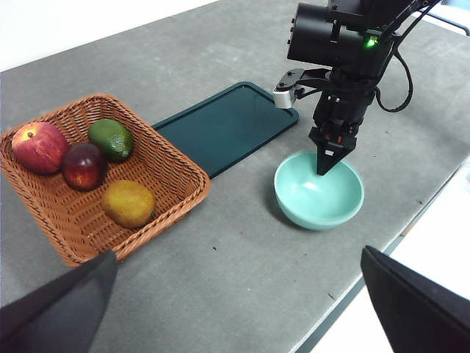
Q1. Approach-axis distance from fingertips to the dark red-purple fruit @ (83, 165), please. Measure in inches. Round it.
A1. The dark red-purple fruit @ (83, 165) is 13 in ahead.

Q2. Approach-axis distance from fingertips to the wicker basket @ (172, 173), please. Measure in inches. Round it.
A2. The wicker basket @ (172, 173) is 14 in ahead.

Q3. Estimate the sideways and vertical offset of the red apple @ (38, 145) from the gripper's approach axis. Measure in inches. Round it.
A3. The alignment correction needed for the red apple @ (38, 145) in the gripper frame is 11 in left and 2 in down.

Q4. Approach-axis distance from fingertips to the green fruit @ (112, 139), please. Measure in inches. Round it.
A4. The green fruit @ (112, 139) is 15 in ahead.

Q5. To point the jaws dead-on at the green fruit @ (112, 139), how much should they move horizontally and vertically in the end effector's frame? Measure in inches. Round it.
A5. The sideways and vertical offset from the gripper's axis to the green fruit @ (112, 139) is 8 in left and 2 in down.

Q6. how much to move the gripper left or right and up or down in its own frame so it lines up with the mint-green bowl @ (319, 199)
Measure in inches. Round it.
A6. The alignment correction needed for the mint-green bowl @ (319, 199) in the gripper's frame is 5 in right and 5 in down.

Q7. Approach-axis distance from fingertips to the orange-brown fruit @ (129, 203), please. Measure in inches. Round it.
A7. The orange-brown fruit @ (129, 203) is 11 in ahead.

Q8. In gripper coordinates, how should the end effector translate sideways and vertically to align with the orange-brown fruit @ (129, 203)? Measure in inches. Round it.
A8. The alignment correction needed for the orange-brown fruit @ (129, 203) in the gripper frame is 6 in left and 4 in down.

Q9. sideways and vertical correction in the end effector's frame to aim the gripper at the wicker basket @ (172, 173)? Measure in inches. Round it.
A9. Aligning the claw with the wicker basket @ (172, 173) in the end effector's frame takes 4 in left and 4 in down.

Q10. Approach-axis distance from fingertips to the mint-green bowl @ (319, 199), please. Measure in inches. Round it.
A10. The mint-green bowl @ (319, 199) is 14 in ahead.

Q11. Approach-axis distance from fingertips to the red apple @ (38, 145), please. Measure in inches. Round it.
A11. The red apple @ (38, 145) is 14 in ahead.

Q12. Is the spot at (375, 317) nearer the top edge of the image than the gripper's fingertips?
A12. No.

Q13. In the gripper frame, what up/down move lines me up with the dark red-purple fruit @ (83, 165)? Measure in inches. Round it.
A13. For the arm to point straight at the dark red-purple fruit @ (83, 165), its up/down shift in the end effector's frame is 3 in down.

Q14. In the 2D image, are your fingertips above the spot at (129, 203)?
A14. No.

